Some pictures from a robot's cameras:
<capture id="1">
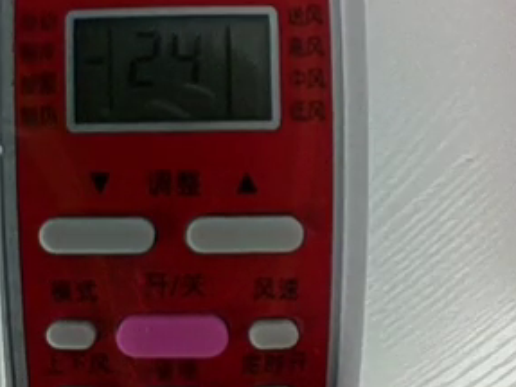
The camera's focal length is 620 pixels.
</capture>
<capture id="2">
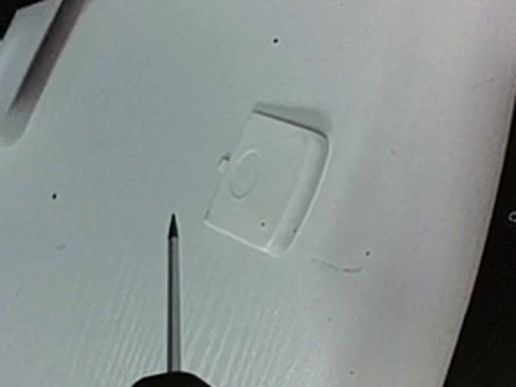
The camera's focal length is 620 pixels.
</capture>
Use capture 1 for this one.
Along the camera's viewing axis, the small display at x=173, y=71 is 7.7 cm out.
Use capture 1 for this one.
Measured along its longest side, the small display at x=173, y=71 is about 2.5 cm.
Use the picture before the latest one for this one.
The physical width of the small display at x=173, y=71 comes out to 1.4 cm.
